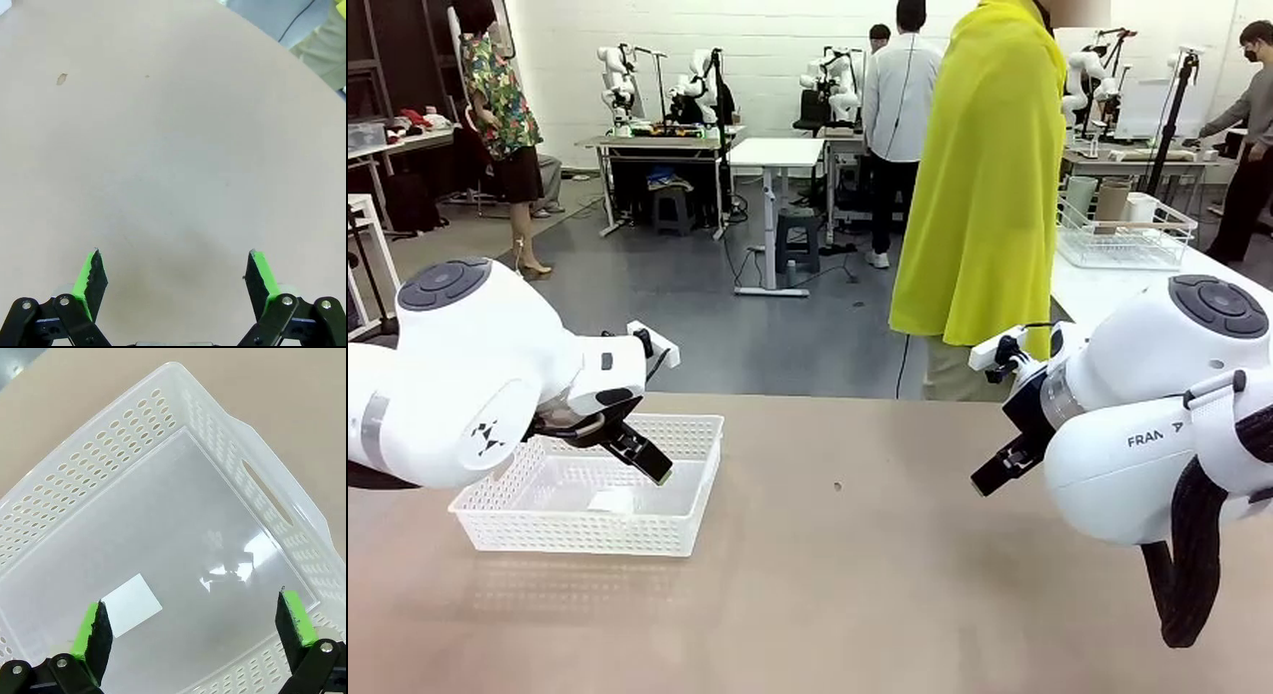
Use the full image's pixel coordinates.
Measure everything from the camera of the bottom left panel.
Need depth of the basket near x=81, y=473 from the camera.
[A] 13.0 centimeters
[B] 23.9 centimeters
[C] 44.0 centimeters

[B]

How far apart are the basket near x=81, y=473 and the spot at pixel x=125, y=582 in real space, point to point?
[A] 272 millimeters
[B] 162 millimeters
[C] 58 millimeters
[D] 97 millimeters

[D]

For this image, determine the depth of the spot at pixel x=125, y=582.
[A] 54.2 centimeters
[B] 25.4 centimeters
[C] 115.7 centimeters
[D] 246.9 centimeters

[B]

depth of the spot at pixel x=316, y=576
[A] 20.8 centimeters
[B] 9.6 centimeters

[A]

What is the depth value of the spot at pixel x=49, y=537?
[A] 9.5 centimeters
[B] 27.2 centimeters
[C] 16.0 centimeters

[B]

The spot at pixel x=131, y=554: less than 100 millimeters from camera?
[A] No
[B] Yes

[A]

